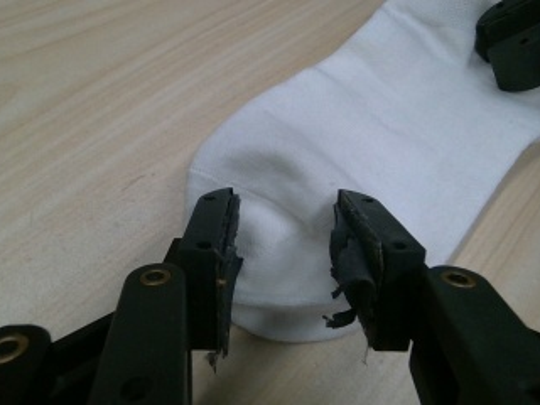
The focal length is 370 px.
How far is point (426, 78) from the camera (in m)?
0.154
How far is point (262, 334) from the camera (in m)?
0.100
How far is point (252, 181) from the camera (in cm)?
10.7
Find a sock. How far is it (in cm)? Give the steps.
Pixel: (368, 127)
Edge pixels: (308, 70), (450, 257)
Apparent span = sqrt((450 - 308)^2 + (257 - 70)^2) = 235 px
Actual span ≈ 8.3 cm
Distance from the camera = focal length * actual span / apparent span = 370 * 8.3 / 235 = 13.1 cm
